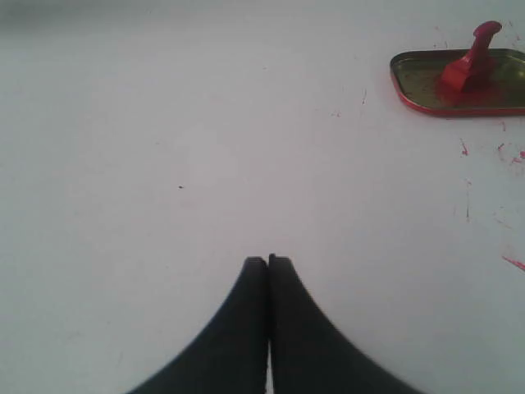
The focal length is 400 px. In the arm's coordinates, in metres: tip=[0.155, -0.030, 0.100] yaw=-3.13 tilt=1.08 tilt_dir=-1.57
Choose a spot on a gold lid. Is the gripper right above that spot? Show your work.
Gold lid: pixel (417, 80)
Going straight down, the gripper lands at: (259, 382)
Error right in the image ≈ 0.136 m
Error up in the image ≈ 0.242 m
Image right, in the arm's axes = (cos(yaw), sin(yaw)) = (cos(-3.13), sin(-3.13)) = (-1.000, -0.012)
Image up, in the arm's axes = (-sin(yaw), cos(yaw)) = (0.012, -1.000)
Move = error right × image right + error up × image up = 0.136 × (-1.000, -0.012) + 0.242 × (0.012, -1.000) = (-0.133, -0.244) m
Target = tip + move = (0.155, -0.030) + (-0.133, -0.244) = (0.022, -0.274) m
Length of the move = √((-0.133)² + (-0.244)²) = 0.278 m
Lined up (within 0.02 m)? 0.278 ≥ 0.02, so no
